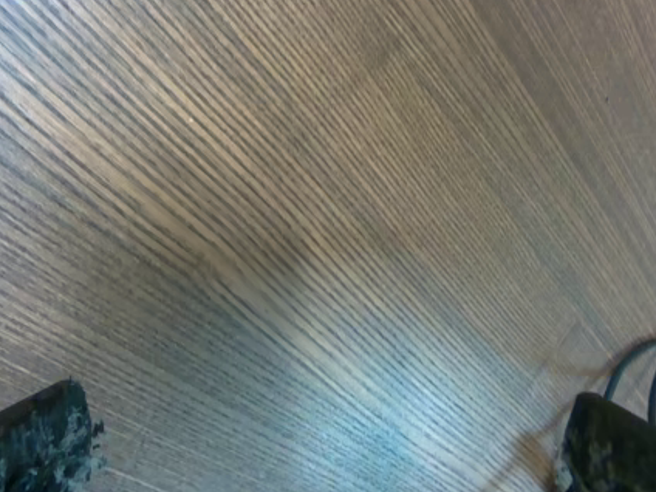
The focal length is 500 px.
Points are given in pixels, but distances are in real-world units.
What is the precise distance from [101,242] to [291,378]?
76mm

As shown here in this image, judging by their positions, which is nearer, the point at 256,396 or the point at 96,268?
the point at 96,268

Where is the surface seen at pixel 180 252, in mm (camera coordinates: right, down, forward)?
(-42, 2, 144)

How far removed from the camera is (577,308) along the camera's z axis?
0.792ft

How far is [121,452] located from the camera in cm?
14.8

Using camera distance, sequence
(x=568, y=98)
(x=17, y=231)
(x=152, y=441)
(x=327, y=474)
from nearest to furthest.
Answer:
1. (x=17, y=231)
2. (x=152, y=441)
3. (x=327, y=474)
4. (x=568, y=98)

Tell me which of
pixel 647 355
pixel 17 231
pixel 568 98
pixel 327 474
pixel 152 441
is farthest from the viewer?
pixel 647 355

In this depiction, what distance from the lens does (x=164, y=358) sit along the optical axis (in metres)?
0.148

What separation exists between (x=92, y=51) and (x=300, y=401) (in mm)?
124

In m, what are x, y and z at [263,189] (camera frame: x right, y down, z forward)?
(-0.019, -0.017, 0.152)

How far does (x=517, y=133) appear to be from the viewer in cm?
19.8

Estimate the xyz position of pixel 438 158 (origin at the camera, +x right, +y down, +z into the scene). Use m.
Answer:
(0.040, -0.032, 0.182)

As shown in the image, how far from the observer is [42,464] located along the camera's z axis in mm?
83

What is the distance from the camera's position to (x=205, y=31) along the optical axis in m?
0.134

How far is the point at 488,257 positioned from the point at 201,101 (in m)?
0.129

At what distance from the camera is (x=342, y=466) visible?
19.0cm

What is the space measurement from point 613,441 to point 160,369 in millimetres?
117

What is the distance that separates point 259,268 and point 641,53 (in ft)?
0.670

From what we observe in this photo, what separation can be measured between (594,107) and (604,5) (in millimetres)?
42

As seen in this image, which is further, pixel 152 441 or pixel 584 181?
pixel 584 181

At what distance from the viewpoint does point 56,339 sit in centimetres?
13.3

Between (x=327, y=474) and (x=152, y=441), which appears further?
(x=327, y=474)

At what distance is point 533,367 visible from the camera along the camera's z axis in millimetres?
234
